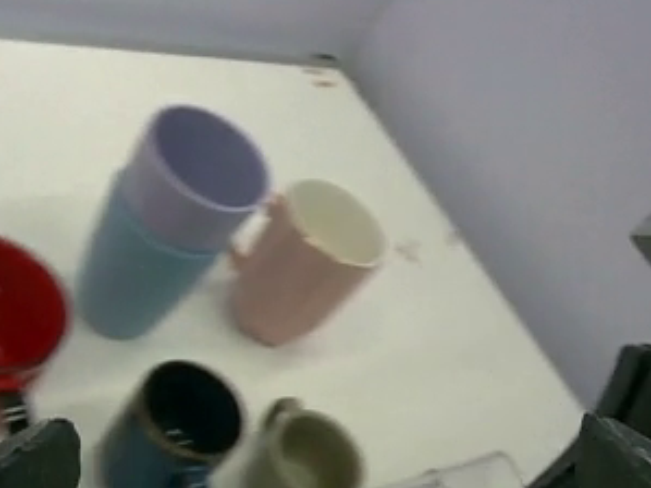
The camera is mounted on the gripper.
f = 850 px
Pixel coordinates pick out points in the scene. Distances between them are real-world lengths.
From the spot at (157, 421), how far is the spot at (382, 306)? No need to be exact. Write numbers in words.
Thirty-one centimetres
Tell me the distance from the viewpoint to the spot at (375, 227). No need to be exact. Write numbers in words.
Sixty-two centimetres
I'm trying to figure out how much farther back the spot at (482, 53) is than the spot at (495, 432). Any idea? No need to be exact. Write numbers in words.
Twenty-one centimetres
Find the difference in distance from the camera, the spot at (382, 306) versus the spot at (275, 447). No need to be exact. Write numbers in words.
Twenty-four centimetres
